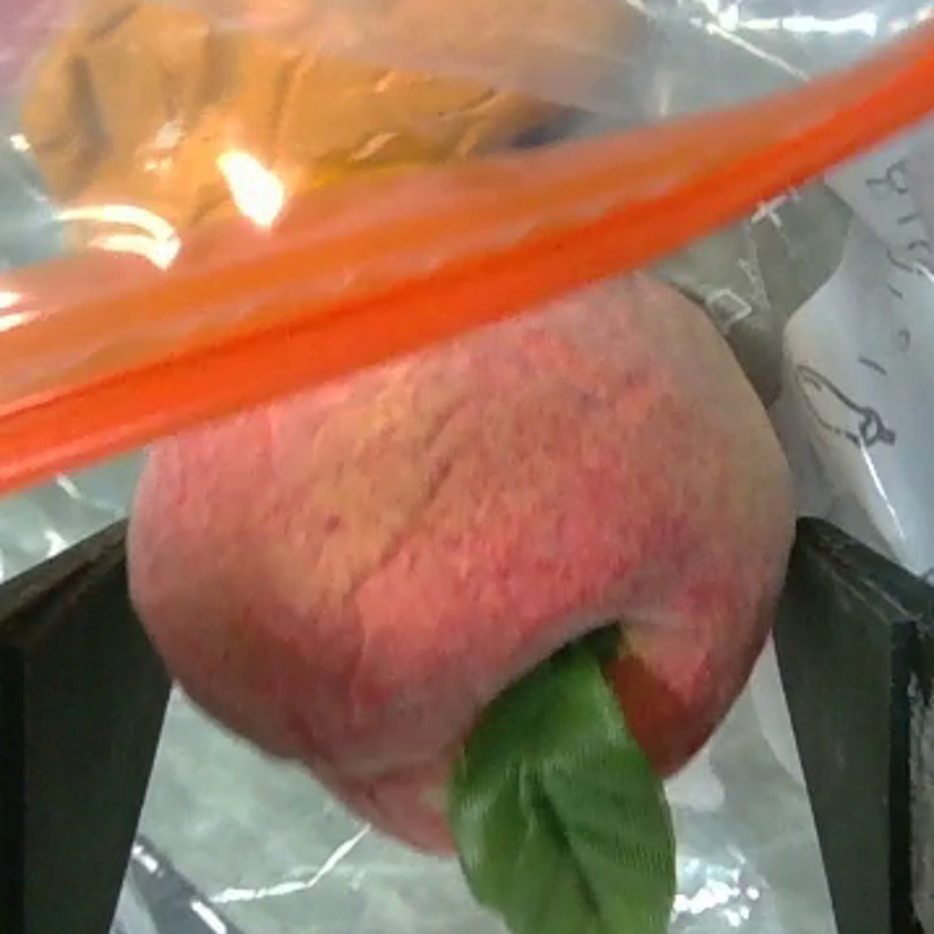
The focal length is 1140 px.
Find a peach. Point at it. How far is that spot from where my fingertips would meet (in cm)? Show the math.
Where the fingertips would meet: at (477, 541), depth ≈ 14.9 cm
Peach: at (512, 494), depth ≈ 10.4 cm
Forward = object depth - fingertip depth = 10.4 - 14.9 = -4.5 cm
Right of the fingertips ≈ 0.5 cm
Down from the fingertips ≈ -1.0 cm
Distance = √(forward² + right² + down²) = √((-4.5)² + 0.5² + (-1.0)²) = 4.6 cm
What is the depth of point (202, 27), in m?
0.130
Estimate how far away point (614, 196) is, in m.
0.112
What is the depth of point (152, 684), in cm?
13.6
